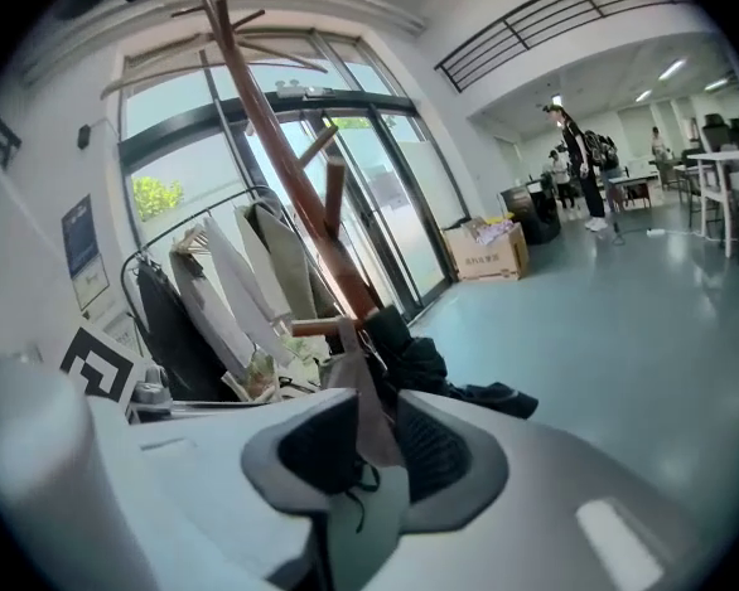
> Which of pixel (385,235) and pixel (271,136) is at the greater distance from the camera?
I'd go with pixel (385,235).
> Report the depth value at pixel (256,203). Give it in cm. Round it.
Roughly 79 cm.
> What distance separates pixel (500,406) from pixel (385,235), in cm? Round it.
Just about 176 cm.
> What is the depth value of pixel (508,204), in cm? Round it.
I'd estimate 213 cm.
> Less than 16 cm from the camera: is that where pixel (373,342) is?
No.
> Quick check: how far is pixel (373,342) from pixel (508,204), in cm? Round it.
My estimate is 302 cm.
> Tell me how far into the scene pixel (280,150) sits, measured from the camera. Give it in cm. Round it.
Around 18 cm.
